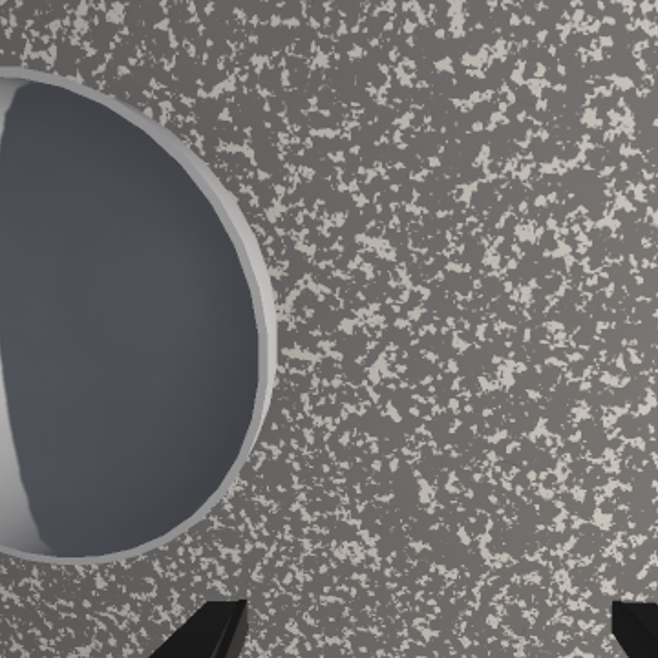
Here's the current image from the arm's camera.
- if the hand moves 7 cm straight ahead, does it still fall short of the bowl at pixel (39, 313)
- Yes
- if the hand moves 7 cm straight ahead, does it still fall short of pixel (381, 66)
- Yes
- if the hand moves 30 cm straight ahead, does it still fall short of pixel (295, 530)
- No
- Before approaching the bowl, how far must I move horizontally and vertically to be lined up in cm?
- Lining the jaws up with the bowl requires a translation of 15.7 cm left and 4.2 cm up.
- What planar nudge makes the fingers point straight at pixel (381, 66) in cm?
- You point straight at pixel (381, 66) after moving 0.7 cm left and 13.7 cm up.
